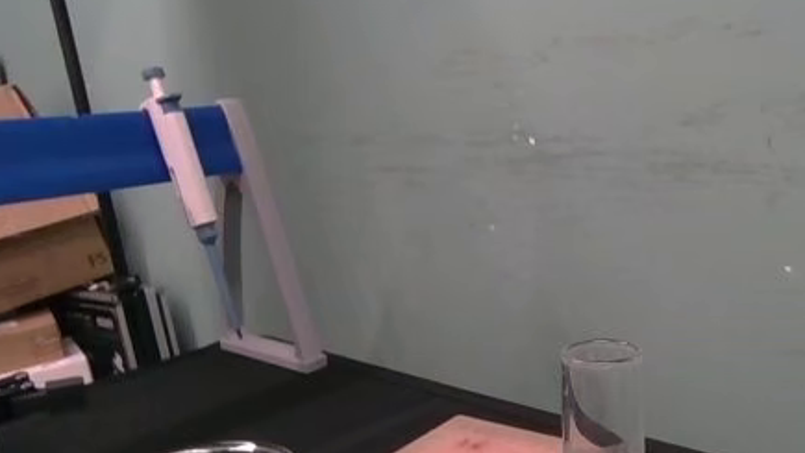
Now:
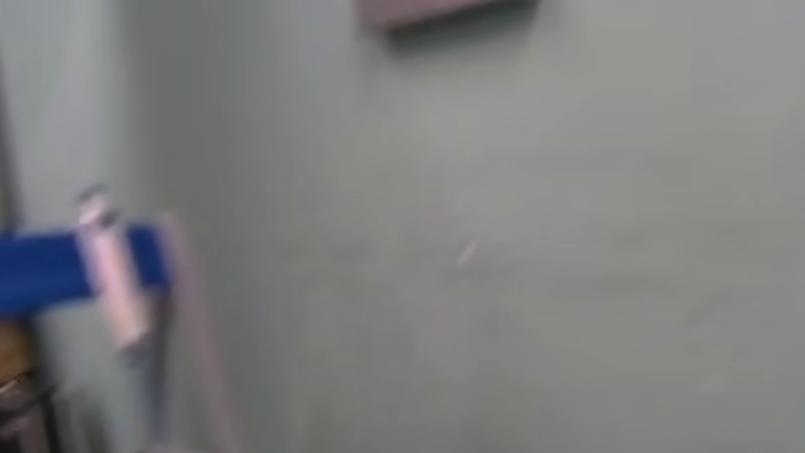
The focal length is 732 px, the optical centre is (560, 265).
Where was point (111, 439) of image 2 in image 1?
[190, 331]
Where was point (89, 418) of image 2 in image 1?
[169, 311]
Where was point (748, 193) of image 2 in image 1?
out of view
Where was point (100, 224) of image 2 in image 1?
[167, 103]
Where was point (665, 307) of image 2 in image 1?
[739, 192]
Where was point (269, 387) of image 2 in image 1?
[337, 281]
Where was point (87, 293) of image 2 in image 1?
[159, 173]
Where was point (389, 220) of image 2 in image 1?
[451, 109]
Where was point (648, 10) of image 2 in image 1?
out of view
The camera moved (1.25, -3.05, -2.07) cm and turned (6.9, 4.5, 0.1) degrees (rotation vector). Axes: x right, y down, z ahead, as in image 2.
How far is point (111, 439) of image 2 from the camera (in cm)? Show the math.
In image 1: (190, 331)
Lens distortion: small
With the camera's turn undone = (190, 331) rotated by (-6.9, -4.5, -0.1) degrees = (107, 427)
Disparity in y = 427 - 439 = -12 px
Pixels from centre = 427 - 265 = 162 px
Depth = (focal length * move down - pixels from centre * move ahead) / disparity = (732 * (-3.05) - 162 * (-2.07)) / (-12) = (-2232.6 - (-335.34)) / (-12) = -1897.26 / (-12) = 158.1 cm
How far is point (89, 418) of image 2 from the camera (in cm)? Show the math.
In image 1: (169, 311)
Lens distortion: small
With the camera's turn undone = (169, 311) rotated by (-6.9, -4.5, -0.1) degrees = (85, 406)
Disparity in y = 406 - 418 = -12 px
Pixels from centre = 406 - 265 = 141 px
Depth = (focal length * move down - pixels from centre * move ahead) / disparity = (732 * (-3.05) - 141 * (-2.07)) / (-12) = (-2232.6 - (-291.87)) / (-12) = -1940.73 / (-12) = 161.7 cm
